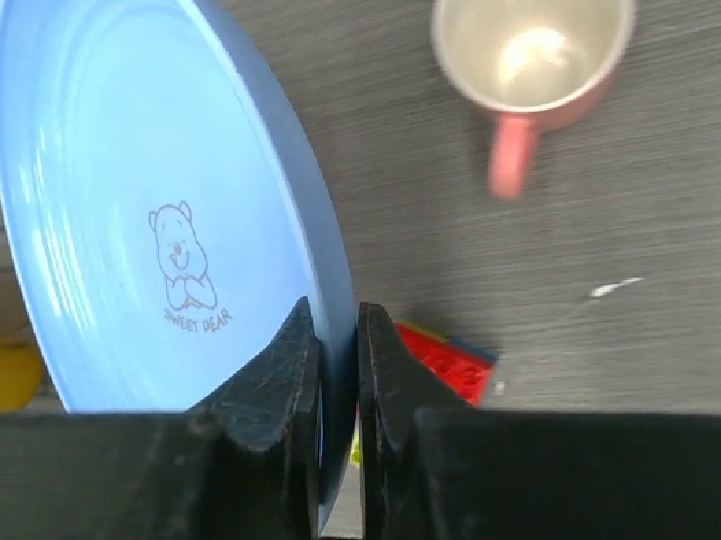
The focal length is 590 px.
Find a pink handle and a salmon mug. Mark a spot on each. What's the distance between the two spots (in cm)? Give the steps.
Pink handle: at (517, 133), depth ≈ 26.7 cm
Salmon mug: at (532, 19), depth ≈ 32.9 cm
Gap in the image plane ≈ 8.0 cm
Depth gap = 32.9 - 26.7 = 6.2 cm
Distance = √(gap in the image plane² + depth gap²) = √(8.0² + 6.2²) = 10.1 cm
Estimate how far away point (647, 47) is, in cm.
32.9
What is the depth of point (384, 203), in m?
0.385
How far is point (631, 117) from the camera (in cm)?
33.2
